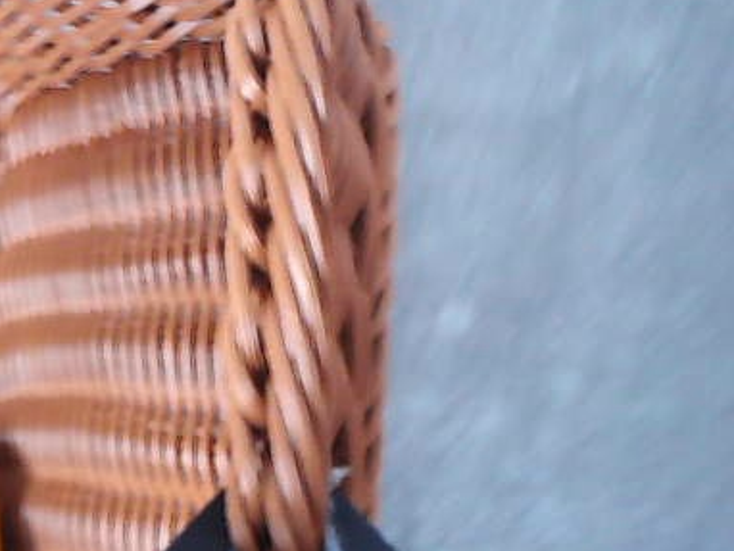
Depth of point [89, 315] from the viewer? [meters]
0.196 meters
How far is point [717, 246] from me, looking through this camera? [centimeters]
25.5 centimeters
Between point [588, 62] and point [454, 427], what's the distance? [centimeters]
12.1 centimeters
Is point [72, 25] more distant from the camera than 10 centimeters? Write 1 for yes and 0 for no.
1
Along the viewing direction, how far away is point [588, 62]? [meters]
0.283 meters
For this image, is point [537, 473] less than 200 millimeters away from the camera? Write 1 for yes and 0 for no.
0
